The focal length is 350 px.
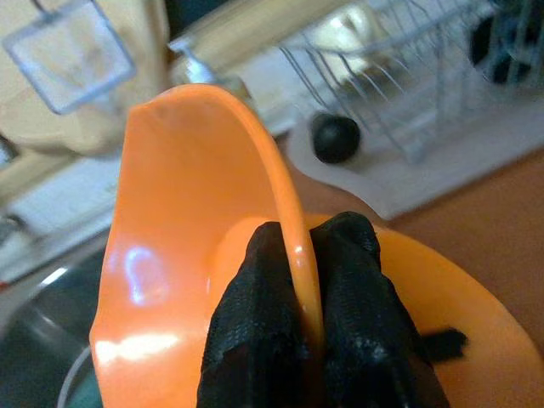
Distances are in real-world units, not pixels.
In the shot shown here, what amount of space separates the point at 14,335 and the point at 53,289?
0.242ft

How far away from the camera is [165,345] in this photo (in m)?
0.20

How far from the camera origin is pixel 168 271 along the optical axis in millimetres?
211

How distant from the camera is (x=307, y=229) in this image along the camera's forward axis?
6.9cm

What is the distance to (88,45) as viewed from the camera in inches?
17.47

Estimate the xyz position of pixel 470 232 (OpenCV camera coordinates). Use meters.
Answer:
(0.129, 0.022, 0.220)

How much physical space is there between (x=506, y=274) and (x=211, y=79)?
13.55 inches

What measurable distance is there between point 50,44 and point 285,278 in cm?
51.9

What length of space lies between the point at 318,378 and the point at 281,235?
0.03 m

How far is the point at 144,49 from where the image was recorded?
0.47m

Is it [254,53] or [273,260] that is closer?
[273,260]

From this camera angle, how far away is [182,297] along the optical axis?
20.7 centimetres

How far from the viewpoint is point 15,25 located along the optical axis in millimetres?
434

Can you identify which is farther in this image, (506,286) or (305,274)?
(506,286)

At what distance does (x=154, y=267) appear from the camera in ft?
0.70

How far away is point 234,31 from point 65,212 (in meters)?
0.41

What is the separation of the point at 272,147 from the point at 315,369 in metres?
0.05

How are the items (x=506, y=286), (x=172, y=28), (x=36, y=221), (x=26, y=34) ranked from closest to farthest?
(x=506, y=286) < (x=26, y=34) < (x=172, y=28) < (x=36, y=221)

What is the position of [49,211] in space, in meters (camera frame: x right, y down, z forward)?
(-0.381, 0.021, 0.585)

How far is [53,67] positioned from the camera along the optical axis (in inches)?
17.64

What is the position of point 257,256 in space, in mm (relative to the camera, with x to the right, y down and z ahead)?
(-3, 12, 72)

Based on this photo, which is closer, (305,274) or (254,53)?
(305,274)

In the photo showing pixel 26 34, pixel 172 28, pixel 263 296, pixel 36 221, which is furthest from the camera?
pixel 36 221
